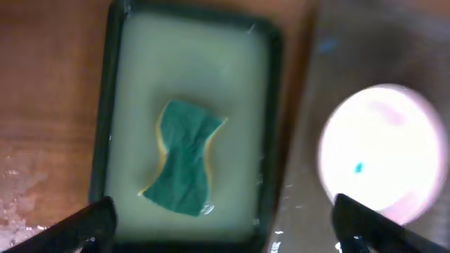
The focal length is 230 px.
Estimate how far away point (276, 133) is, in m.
0.291
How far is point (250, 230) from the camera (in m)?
0.276
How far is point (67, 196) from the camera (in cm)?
25.0
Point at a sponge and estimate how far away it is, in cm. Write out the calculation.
Position in the image: (184, 156)
Opposite edges: (171, 209), (195, 105)
Span in pixels = √((195 − 171)² + (209 − 105)²) = 107 px
Physical span ≈ 11.6 cm
Distance = focal length × physical span / span in pixels = 230 × 11.6 / 107 = 24.9 cm
